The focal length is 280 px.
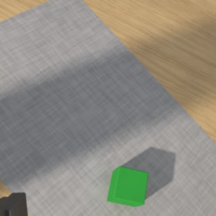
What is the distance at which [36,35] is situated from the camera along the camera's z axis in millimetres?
364

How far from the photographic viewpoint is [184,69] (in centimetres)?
39.6

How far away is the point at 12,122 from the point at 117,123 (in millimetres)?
117

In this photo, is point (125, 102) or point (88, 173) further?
point (125, 102)

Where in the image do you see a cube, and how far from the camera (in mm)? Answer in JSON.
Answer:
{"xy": [128, 187], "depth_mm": 279}

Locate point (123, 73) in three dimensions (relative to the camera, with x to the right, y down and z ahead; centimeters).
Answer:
(2.0, -4.6, 37.0)

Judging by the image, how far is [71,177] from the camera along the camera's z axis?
304mm

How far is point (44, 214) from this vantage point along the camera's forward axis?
0.933ft

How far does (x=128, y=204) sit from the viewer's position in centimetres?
29.5

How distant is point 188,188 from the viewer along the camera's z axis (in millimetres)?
326

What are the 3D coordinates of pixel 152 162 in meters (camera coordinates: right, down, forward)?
(0.054, 0.066, 0.329)

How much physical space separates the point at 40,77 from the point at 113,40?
11.5 centimetres

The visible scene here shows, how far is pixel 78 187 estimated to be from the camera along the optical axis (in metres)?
0.30

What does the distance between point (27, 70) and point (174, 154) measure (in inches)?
8.09

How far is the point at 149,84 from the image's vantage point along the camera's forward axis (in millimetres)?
372

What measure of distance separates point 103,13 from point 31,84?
152 mm
